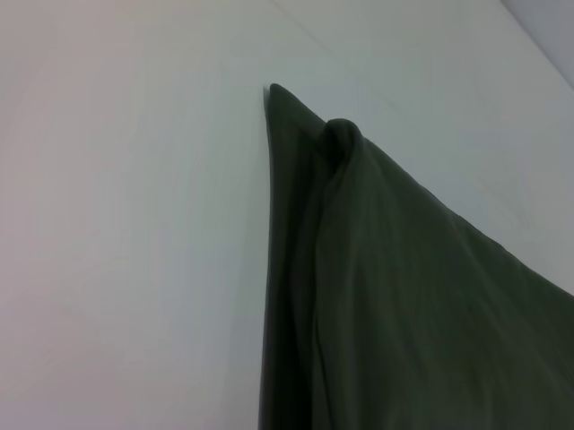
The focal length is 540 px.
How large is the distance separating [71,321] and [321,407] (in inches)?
4.13

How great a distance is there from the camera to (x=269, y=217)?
25.6cm

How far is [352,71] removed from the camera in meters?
0.40

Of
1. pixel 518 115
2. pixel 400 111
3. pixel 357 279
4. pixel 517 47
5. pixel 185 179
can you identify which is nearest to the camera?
pixel 185 179

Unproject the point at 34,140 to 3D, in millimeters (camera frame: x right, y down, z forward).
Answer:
(-84, -27, 187)

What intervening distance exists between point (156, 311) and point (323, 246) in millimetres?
105

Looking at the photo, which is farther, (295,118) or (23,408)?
(295,118)

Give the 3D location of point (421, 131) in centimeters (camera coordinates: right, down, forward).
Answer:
(11.3, -7.0, 44.0)

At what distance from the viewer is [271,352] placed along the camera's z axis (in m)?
0.22

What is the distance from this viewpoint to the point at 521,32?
0.98 m

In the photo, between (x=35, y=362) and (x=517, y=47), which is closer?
(x=35, y=362)

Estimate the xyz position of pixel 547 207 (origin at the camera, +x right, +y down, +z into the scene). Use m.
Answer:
(0.280, -0.012, 0.580)

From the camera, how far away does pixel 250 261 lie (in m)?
0.23

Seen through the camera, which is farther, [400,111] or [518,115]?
[518,115]

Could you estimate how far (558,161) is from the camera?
2.344 feet

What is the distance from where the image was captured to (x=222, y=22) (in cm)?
30.8

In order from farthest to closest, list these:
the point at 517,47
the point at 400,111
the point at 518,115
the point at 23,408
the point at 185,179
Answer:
the point at 517,47 → the point at 518,115 → the point at 400,111 → the point at 185,179 → the point at 23,408

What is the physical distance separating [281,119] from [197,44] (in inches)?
2.30

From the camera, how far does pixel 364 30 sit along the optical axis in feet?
1.50

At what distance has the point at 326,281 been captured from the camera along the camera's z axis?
0.844 feet

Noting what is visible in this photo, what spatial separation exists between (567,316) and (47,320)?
43.0cm

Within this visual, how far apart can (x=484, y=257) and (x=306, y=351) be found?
0.23 m
